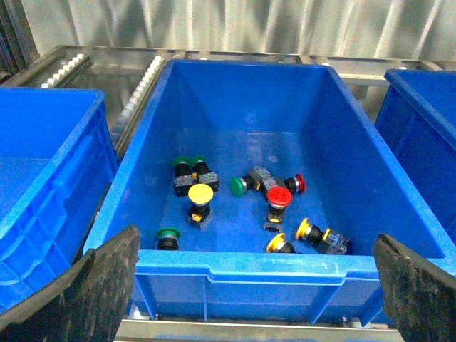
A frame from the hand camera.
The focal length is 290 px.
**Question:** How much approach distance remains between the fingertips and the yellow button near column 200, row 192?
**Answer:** 0.301 meters

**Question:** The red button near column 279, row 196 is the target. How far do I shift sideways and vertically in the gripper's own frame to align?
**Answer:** Right 0.072 meters, down 0.180 meters

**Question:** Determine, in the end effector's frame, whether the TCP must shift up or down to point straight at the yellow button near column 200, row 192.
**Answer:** Down

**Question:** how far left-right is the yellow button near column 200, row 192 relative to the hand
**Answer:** Left 0.051 meters

